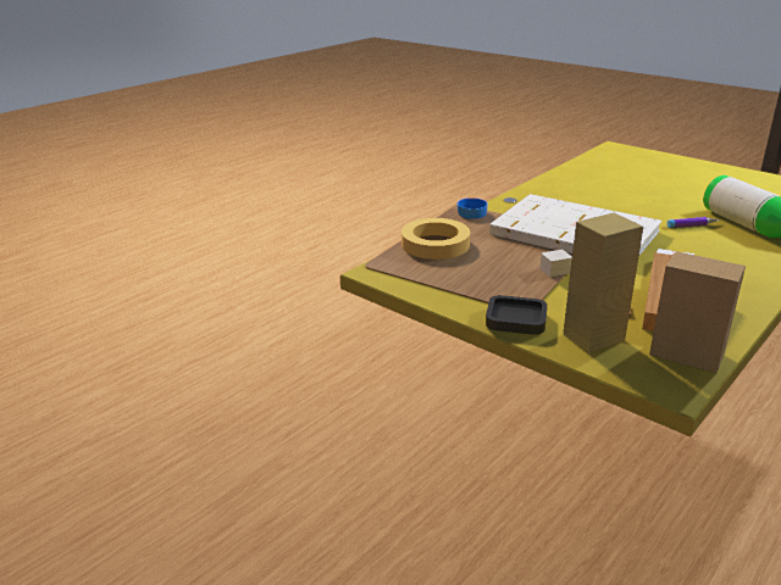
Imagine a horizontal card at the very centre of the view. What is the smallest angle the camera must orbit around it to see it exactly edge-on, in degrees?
29
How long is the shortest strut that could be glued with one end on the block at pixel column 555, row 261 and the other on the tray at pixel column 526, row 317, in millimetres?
100
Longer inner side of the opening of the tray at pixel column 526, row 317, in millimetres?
65
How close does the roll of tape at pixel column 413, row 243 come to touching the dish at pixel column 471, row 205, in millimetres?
68
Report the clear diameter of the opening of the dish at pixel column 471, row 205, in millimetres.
53
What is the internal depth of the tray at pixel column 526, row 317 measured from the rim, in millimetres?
8
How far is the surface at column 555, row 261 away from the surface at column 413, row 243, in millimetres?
227
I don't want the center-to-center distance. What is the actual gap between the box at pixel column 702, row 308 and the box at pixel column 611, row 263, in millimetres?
36
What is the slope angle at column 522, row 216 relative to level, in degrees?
0
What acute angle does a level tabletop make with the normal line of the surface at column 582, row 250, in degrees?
0
